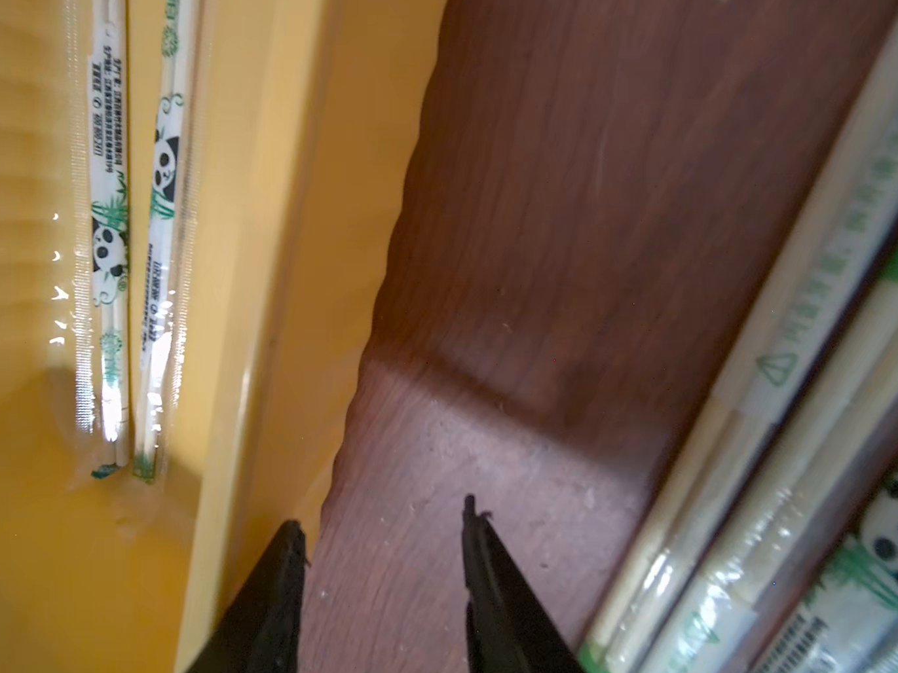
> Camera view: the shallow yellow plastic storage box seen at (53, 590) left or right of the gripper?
left
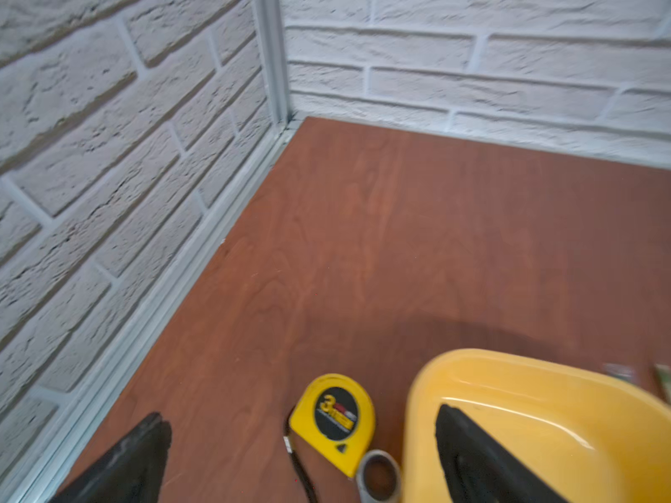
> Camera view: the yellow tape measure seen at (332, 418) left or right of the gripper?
right
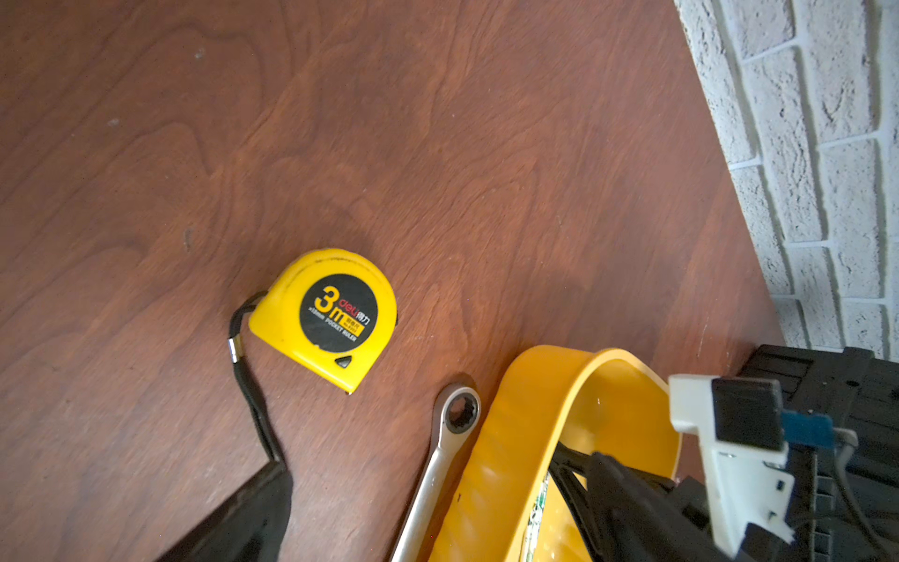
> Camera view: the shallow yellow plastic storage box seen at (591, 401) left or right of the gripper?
right
